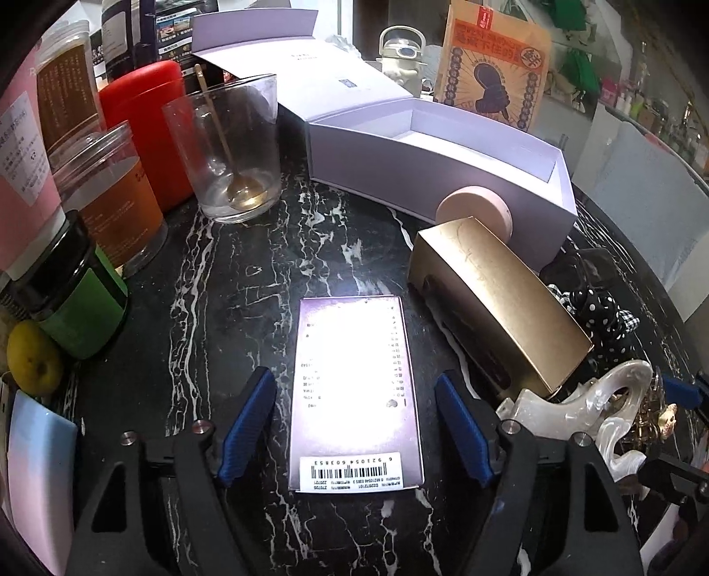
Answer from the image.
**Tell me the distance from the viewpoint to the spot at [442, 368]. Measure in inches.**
5.0 in.

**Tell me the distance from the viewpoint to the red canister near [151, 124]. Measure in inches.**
5.7 in.

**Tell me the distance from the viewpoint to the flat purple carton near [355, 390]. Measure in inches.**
4.5 in.

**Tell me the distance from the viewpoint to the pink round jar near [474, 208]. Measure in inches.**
5.7 in.

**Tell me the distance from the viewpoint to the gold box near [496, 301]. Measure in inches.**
4.1 in.

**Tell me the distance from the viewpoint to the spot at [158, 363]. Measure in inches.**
4.8 in.

